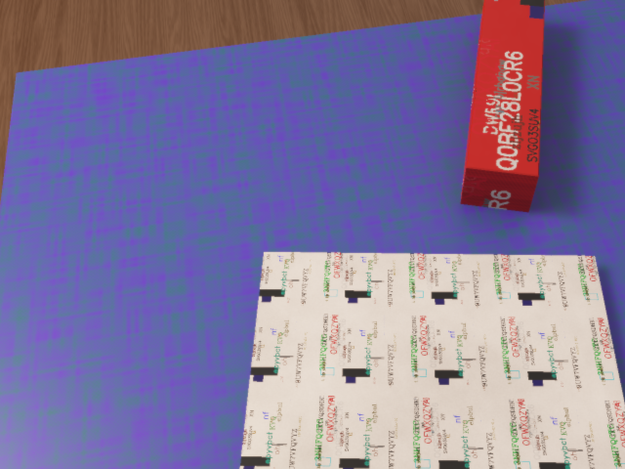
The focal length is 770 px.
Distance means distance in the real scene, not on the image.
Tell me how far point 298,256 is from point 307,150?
0.10 metres

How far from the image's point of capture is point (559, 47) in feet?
1.99

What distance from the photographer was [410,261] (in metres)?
0.48

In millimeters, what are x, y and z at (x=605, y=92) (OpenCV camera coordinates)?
(223, -108, 574)

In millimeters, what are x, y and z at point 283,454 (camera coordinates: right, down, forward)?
(-15, 117, 408)

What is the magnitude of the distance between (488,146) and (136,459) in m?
0.29

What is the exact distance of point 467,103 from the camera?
574mm

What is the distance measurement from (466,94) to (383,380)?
0.830 feet

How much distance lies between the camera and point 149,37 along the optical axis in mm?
1965

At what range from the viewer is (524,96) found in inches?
20.52

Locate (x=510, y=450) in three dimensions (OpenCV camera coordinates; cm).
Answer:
(10.5, 11.5, 40.2)

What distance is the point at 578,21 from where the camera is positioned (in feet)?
2.05

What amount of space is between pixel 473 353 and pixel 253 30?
65.02 inches

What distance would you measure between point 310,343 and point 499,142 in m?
0.18

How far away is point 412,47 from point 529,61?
10.8 cm

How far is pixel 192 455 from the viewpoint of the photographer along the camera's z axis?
0.42 meters

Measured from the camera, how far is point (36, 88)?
607mm

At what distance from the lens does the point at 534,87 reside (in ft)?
1.73
